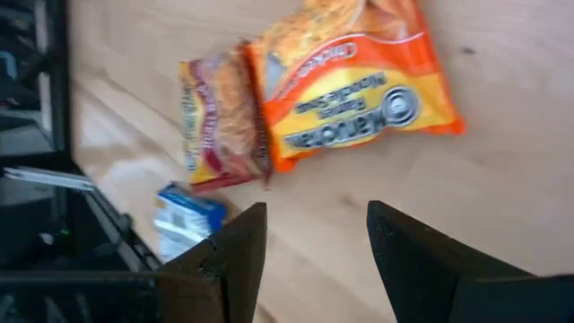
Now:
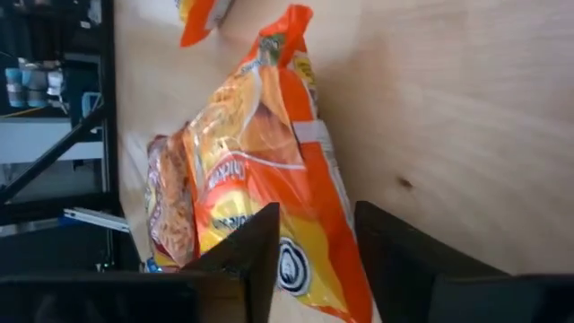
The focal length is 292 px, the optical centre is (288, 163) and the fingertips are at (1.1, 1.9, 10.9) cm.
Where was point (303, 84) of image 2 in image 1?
out of view
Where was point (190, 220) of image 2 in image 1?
[253, 122]
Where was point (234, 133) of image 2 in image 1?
[343, 21]
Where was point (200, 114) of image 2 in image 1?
[279, 22]
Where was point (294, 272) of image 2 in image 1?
[405, 108]
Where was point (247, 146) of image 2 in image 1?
[360, 28]
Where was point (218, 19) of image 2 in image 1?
out of view
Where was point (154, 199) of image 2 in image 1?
[202, 112]
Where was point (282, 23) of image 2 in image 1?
out of view
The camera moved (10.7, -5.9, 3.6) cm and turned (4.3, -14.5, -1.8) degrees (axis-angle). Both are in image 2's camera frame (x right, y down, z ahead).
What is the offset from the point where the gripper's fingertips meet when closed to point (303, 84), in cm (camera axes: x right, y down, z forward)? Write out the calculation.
Same point in image 1: out of view, so can't triangulate
Estimated depth: about 10.8 cm
Right of the camera = (x - centre x) * depth / focal length = (303 - 288) * 10.8 / 292 = 0.6 cm
Down from the camera = (y - centre y) * depth / focal length = (84 - 163) * 10.8 / 292 = -2.9 cm
From the fingertips = (right, down, depth) - fingertips = (0.6, -2.9, 10.8) - (1.1, 1.9, 10.9) = (-0.5, -4.8, -0.1) cm
Would closing now pinch that exact spot? no
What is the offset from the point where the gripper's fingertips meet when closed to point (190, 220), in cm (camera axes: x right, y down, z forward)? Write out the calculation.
Same point in image 1: (253, 122)
Lens distortion: small
Corrected for the turn = (253, 122) rotated by (-4.3, 14.5, 1.8) degrees = (328, 144)
Disparity in x = 328 - 190 = 138 px
Pixels from centre = 328 - 288 = 40 px
Depth = (focal length * move right - pixels from centre * move ahead) / disparity = (292 * 10.7 - 40 * 3.6) / 138 = (3124.4 - 144) / 138 = 2980.4 / 138 = 21.6 cm
Right of the camera = (x - centre x) * depth / focal length = (190 - 288) * 21.6 / 292 = -7.2 cm
Down from the camera = (y - centre y) * depth / focal length = (220 - 163) * 21.6 / 292 = 4.2 cm
From the fingertips = (right, down, depth) - fingertips = (-7.2, 4.2, 21.6) - (1.1, 1.9, 10.9) = (-8.3, 2.3, 10.7) cm
Would closing now pinch that exact spot? no
